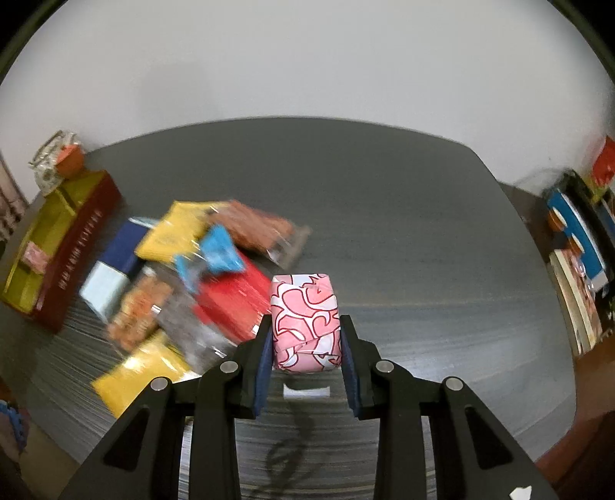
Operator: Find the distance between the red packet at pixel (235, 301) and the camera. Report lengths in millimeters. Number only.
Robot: 168
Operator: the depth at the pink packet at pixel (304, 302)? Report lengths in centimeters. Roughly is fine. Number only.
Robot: 11
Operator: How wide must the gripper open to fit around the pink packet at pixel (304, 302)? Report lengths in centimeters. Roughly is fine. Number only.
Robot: 3
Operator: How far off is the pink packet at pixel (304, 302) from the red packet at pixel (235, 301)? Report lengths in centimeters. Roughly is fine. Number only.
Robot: 8
